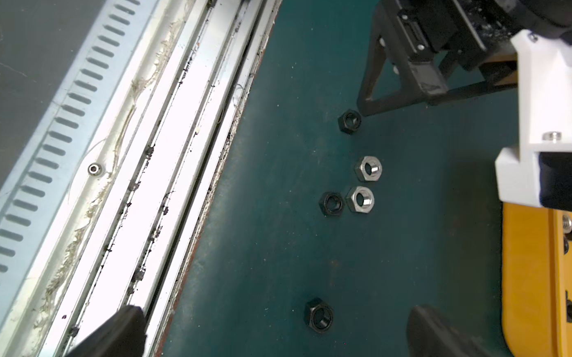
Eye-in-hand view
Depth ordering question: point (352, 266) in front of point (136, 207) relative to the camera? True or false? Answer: false
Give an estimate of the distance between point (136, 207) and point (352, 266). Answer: 0.209 meters
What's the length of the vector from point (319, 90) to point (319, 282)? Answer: 0.186 meters
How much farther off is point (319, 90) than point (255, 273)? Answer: 0.048 meters
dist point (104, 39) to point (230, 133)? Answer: 0.138 meters
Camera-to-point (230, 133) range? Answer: 0.265 meters
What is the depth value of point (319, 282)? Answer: 0.270 meters
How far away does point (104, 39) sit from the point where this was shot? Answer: 0.238 meters
